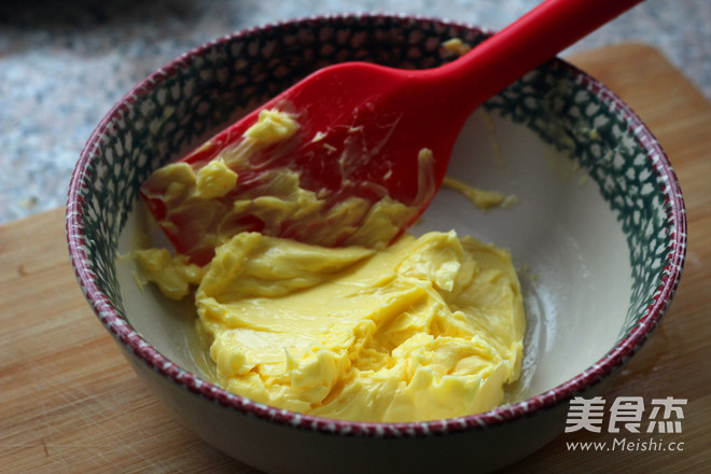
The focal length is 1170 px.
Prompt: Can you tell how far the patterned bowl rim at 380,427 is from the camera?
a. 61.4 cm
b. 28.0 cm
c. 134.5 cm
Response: b. 28.0 cm

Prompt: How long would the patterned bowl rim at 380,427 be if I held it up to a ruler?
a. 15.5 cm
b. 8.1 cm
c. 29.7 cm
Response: a. 15.5 cm

